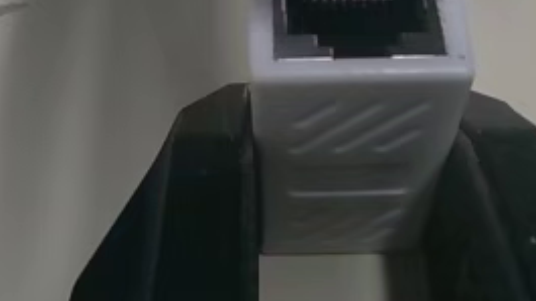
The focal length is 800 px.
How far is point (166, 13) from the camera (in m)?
0.122
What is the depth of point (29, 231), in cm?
9.8
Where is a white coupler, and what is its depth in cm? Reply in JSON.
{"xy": [356, 75], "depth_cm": 7.3}
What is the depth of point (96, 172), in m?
0.104
